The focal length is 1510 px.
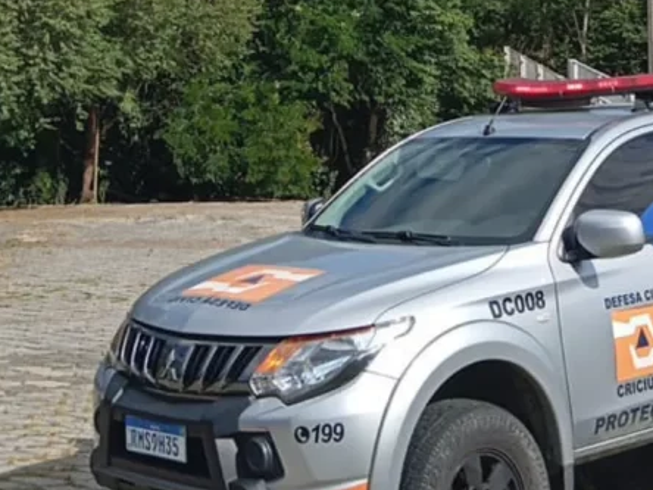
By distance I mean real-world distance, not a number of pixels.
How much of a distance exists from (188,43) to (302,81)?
5.48m

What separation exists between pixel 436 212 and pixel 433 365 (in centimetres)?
128

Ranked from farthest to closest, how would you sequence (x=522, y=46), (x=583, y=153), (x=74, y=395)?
1. (x=522, y=46)
2. (x=74, y=395)
3. (x=583, y=153)

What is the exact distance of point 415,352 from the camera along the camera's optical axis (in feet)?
17.8

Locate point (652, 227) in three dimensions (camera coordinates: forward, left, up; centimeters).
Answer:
(648, -139, 8)

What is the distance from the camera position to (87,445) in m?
8.56

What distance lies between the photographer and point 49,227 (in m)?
23.9

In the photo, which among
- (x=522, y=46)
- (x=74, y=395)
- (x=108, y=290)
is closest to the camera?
(x=74, y=395)

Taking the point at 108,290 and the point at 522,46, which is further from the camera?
the point at 522,46

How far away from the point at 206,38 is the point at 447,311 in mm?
33613

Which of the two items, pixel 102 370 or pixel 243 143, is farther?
pixel 243 143

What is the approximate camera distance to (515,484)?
5710 mm

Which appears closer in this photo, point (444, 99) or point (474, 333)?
point (474, 333)

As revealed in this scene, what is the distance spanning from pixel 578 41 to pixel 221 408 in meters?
51.1

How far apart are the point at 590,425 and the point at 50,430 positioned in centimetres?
404

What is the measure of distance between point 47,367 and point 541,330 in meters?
6.01

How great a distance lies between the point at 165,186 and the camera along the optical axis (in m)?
44.0

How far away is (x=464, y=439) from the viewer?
5478mm

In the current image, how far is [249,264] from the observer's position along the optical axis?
6.24m

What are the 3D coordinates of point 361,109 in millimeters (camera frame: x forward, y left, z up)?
(46699, -1072, 4202)

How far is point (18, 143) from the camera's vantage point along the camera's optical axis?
120ft

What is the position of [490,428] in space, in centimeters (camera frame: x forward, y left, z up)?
(558, -60, -67)

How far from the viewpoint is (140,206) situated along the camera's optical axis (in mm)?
29301
